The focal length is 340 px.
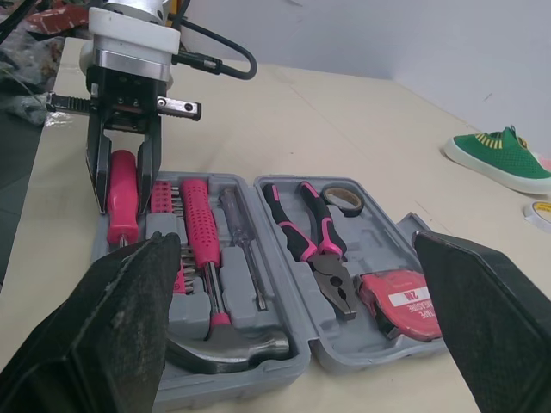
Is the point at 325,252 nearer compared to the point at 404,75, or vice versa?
the point at 325,252

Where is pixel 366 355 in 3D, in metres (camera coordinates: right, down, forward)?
(0.053, 0.089, 0.200)

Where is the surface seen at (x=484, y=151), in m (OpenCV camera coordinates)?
(0.320, -0.084, 0.517)

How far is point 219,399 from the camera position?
0.172m

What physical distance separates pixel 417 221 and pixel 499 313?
0.252 metres

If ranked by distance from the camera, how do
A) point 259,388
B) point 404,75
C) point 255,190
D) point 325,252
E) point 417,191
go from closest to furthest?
point 259,388 → point 325,252 → point 255,190 → point 417,191 → point 404,75

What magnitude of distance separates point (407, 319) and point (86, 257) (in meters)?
0.221

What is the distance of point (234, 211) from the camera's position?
286 mm

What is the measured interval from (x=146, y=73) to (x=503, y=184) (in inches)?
20.61

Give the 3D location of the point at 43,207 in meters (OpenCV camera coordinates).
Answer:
(-0.183, 0.001, 0.262)

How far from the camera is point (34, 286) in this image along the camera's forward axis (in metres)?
0.207

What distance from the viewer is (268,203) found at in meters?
0.311

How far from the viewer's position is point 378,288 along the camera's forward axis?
0.239 meters

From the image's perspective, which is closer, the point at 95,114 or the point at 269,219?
the point at 95,114

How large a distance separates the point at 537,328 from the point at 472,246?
2.3 centimetres

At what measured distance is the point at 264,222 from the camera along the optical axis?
277mm

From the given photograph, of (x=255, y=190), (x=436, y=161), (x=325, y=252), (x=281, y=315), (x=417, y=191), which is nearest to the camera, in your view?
(x=281, y=315)

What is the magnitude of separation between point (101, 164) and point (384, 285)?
0.213 m

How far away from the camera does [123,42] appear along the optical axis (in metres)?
0.195

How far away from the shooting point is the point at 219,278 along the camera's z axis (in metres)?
0.226

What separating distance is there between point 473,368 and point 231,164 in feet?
1.074

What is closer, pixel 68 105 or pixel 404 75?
pixel 68 105

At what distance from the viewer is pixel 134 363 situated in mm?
64
